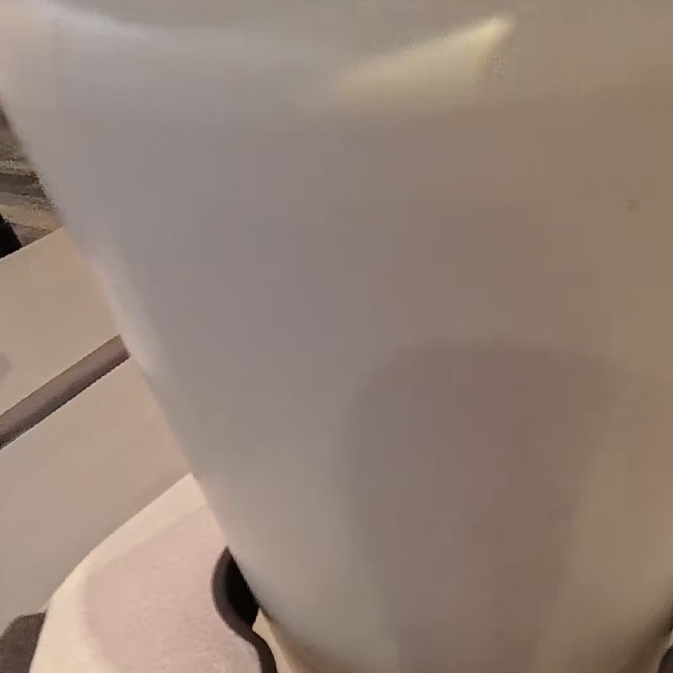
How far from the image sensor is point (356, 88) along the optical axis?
4.5 centimetres

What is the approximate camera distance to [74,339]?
42.0 centimetres

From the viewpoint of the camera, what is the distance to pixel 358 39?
4.5 cm

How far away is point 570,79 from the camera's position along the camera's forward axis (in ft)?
0.141

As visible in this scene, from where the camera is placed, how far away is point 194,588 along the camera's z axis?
3.56 inches

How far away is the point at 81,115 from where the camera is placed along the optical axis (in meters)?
0.054

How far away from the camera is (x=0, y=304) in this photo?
0.470 meters

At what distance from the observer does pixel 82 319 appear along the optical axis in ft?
1.439
